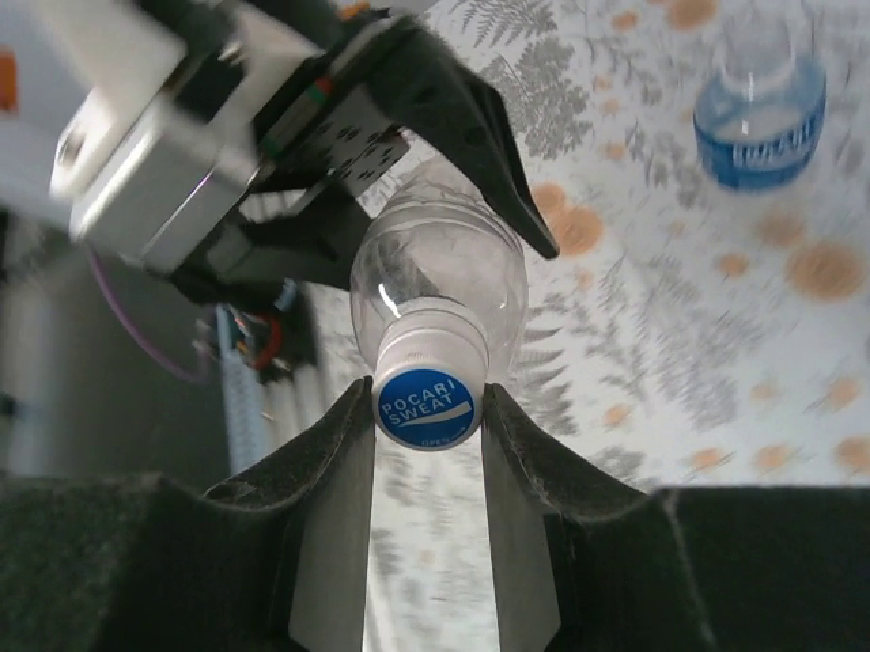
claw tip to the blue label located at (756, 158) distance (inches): 9.5
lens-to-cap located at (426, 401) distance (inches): 4.9
